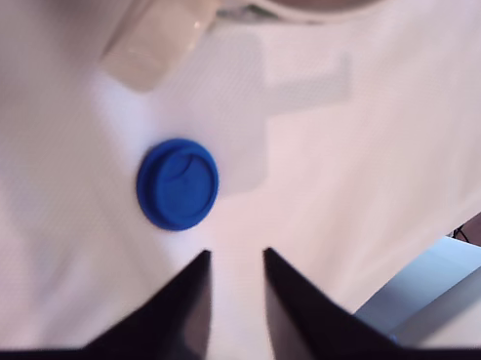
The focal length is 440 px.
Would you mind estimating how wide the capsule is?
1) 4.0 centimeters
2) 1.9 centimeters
1) 4.0 centimeters
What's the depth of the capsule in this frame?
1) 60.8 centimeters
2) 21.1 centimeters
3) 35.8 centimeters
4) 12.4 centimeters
2) 21.1 centimeters
